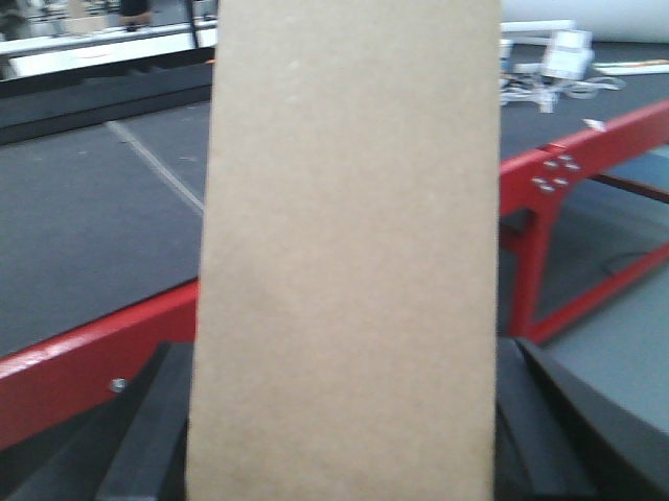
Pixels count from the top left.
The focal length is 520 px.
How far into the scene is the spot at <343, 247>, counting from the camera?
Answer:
From where the picture was taken, the spot at <343, 247> is about 0.087 m away.
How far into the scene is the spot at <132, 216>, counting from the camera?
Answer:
From where the picture was taken, the spot at <132, 216> is about 0.868 m away.
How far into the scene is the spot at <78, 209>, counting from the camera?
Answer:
From where the picture was taken, the spot at <78, 209> is about 0.893 m away.
